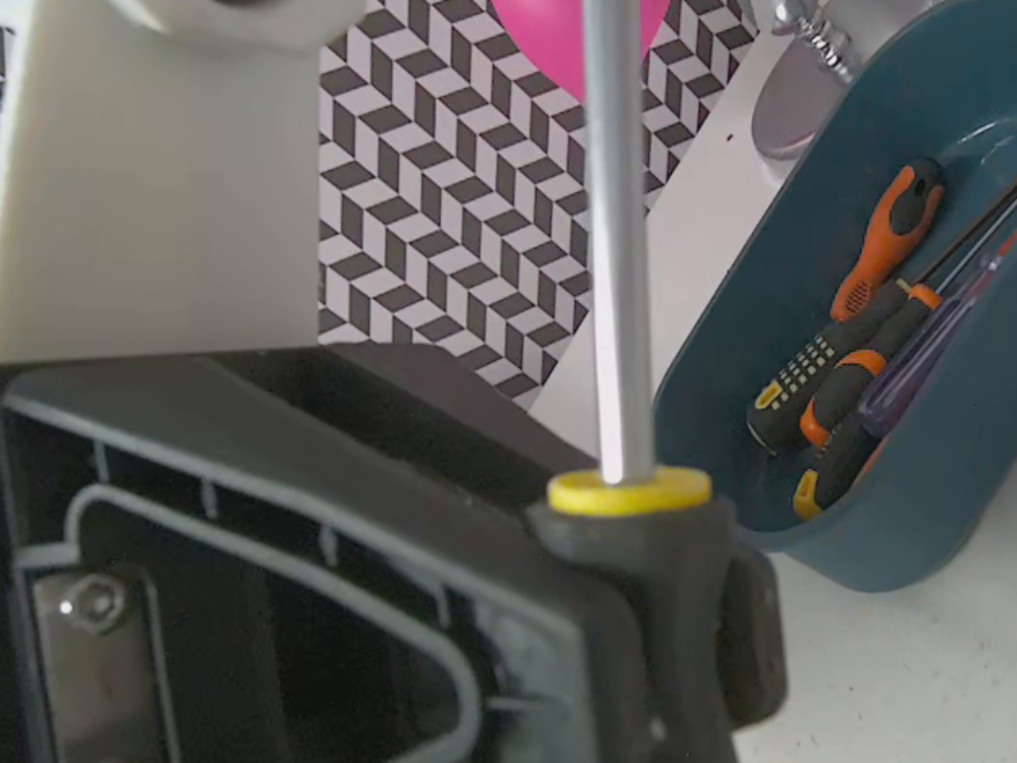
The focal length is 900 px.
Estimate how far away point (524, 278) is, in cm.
68.1
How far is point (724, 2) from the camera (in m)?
0.704
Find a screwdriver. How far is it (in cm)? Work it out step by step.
Location: (908, 204)
Edges: (764, 448), (939, 169)
Size in pixels = √((939 − 764)² + (448 − 169)²) = 329 px
True size ≈ 14.5 cm
Distance = focal length × true size ÷ size in pixels = 900 × 14.5 ÷ 329 = 39.7 cm
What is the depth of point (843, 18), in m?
0.543
